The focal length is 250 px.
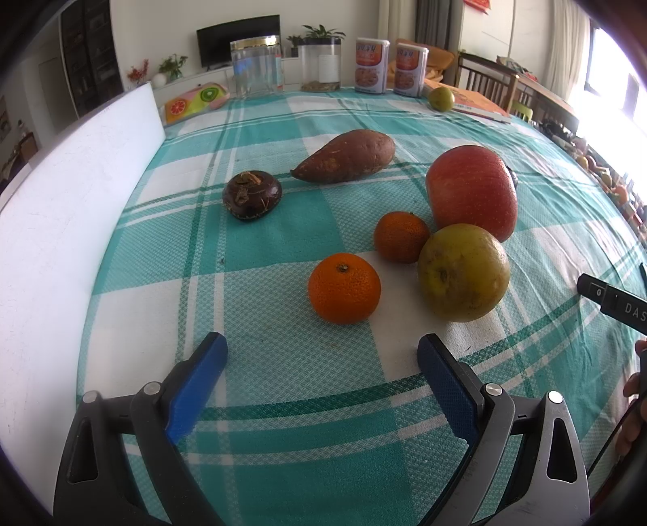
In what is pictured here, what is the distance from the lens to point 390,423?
3.58 inches

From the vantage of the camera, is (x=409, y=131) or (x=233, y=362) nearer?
(x=233, y=362)

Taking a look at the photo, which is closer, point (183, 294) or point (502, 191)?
point (502, 191)

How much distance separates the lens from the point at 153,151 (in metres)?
0.253

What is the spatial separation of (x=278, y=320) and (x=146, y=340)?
7.9 cm

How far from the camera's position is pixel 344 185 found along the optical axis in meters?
0.191

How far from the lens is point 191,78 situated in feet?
5.756

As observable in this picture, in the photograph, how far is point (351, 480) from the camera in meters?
0.075

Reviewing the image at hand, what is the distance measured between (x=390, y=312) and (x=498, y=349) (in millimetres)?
68

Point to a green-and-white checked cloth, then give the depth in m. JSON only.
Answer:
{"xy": [283, 226], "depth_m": 0.162}

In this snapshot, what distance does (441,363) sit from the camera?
85mm

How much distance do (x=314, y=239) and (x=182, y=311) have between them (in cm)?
9.1

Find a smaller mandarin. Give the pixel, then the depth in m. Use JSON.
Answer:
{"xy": [400, 236], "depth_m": 0.128}

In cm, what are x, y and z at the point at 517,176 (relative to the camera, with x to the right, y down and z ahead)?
(25.3, -11.7, 22.9)

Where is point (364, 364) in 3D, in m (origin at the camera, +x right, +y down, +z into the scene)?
(0.021, 0.045, 0.109)

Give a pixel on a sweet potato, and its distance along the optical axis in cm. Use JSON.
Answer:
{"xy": [345, 156], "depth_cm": 17.4}

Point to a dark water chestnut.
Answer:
(252, 194)

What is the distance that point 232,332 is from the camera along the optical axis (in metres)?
0.118

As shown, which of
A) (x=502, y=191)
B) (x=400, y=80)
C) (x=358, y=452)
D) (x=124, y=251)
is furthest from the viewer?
(x=400, y=80)

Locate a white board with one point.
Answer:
[73, 170]

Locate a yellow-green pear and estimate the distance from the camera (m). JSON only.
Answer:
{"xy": [463, 272], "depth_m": 0.095}

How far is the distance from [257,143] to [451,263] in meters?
0.238

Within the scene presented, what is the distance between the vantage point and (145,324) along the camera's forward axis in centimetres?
11.8
